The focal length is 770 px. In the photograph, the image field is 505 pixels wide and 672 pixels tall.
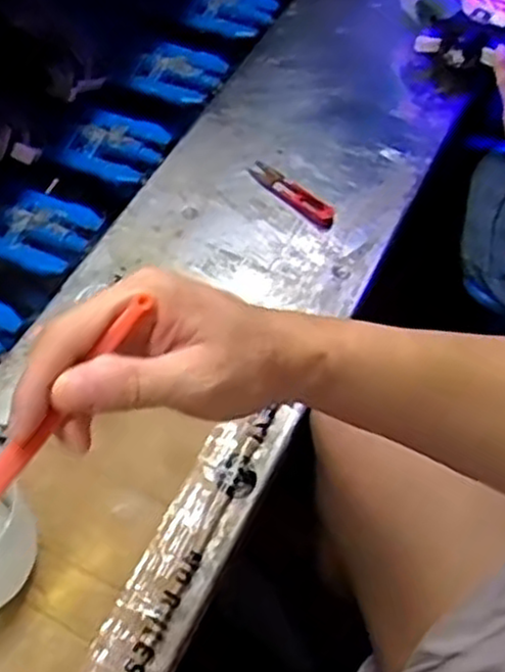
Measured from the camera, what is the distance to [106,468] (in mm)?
556

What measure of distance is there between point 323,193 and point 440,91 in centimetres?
20.1

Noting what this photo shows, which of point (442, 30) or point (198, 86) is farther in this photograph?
point (198, 86)

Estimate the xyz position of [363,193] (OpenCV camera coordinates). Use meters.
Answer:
(0.104, -0.136, 0.746)

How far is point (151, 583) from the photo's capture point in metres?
0.52

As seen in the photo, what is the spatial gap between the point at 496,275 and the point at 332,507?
1.390ft

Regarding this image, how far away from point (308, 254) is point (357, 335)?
13.19 inches

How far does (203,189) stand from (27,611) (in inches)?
16.26

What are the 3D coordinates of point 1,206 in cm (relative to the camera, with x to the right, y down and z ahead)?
(-25.4, -13.1, 75.9)

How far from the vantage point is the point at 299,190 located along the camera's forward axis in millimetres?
735

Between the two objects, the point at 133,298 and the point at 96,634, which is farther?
the point at 96,634

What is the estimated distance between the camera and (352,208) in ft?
2.39

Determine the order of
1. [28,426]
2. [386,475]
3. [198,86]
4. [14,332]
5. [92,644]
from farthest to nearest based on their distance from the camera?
[198,86], [14,332], [386,475], [92,644], [28,426]

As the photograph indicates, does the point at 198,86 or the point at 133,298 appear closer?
the point at 133,298

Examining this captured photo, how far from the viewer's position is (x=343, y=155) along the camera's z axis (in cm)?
77.2

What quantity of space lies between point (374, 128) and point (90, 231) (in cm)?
30.5

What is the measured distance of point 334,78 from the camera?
840mm

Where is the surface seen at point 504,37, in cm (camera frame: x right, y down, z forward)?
(24.6, -29.4, 78.5)

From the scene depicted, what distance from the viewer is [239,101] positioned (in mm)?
806

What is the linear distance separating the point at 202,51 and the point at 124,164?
0.21m

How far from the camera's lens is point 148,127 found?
2.699ft

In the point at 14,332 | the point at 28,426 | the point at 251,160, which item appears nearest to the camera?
the point at 28,426

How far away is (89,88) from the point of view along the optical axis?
836mm
